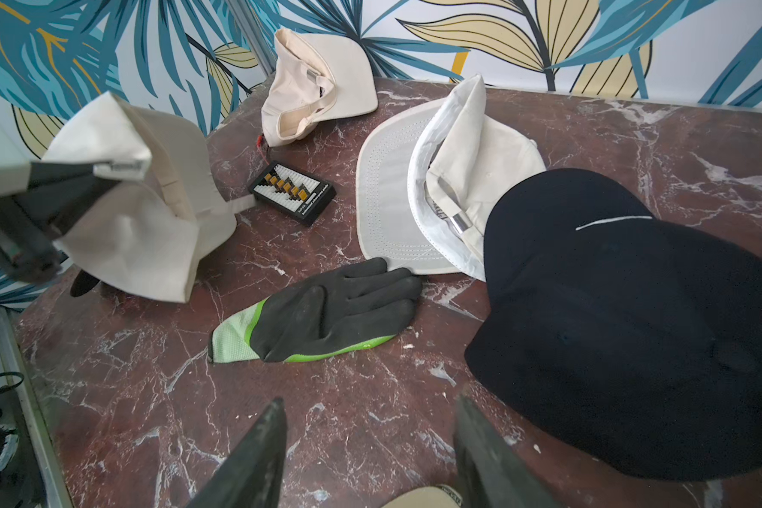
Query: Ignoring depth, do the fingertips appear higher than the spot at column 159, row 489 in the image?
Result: Yes.
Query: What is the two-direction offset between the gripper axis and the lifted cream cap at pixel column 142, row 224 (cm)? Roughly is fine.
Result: Go 26 cm to the left and 4 cm down.
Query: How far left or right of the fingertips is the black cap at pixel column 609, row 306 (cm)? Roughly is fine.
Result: It's 13 cm to the right.
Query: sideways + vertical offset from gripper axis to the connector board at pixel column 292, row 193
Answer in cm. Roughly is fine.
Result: To center the connector board at pixel column 292, row 193 on the tool axis, the gripper moves 12 cm to the left and 4 cm down.
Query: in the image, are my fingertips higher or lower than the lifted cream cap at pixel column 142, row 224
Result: In the image, the fingertips appear lower than the lifted cream cap at pixel column 142, row 224.
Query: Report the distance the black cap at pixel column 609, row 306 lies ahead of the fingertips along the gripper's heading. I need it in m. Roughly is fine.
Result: About 0.07 m.
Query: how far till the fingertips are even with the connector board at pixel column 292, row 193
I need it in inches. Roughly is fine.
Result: Something like 14 in.
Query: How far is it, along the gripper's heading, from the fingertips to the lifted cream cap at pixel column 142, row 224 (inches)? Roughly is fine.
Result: 9 in ahead.
